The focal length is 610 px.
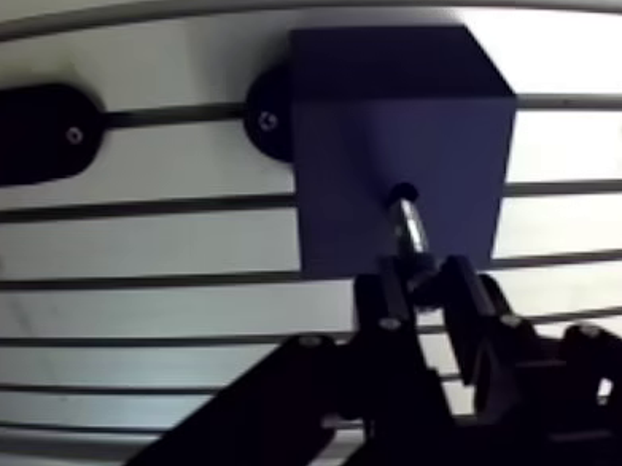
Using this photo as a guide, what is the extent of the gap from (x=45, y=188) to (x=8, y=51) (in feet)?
0.246

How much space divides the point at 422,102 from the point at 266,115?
85 mm

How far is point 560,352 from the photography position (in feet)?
0.416

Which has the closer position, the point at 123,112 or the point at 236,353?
the point at 123,112

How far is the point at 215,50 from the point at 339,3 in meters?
0.055

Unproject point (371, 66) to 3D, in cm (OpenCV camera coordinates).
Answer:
(2.1, -5.9, 20.9)

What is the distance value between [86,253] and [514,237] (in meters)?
0.230

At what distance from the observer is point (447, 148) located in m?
0.199

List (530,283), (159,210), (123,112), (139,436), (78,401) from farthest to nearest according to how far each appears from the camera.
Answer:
(139,436)
(78,401)
(530,283)
(159,210)
(123,112)

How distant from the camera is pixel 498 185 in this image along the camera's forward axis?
20.8cm

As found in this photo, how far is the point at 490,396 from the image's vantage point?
0.428ft

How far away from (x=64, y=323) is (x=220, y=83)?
188 millimetres

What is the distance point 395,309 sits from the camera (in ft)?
0.477

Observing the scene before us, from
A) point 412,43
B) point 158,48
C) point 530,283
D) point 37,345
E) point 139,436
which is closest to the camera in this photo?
point 412,43

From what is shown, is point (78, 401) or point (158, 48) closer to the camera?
point (158, 48)

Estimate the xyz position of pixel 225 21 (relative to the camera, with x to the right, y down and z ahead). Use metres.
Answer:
(-0.035, -0.087, 0.239)

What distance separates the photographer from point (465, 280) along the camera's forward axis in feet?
0.522

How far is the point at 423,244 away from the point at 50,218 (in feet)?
0.674

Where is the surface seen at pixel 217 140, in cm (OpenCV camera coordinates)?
(-4.3, -4.2, 27.4)

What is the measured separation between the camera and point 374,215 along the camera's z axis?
215 millimetres

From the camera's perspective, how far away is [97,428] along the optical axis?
0.423m

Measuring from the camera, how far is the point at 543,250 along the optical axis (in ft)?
1.059
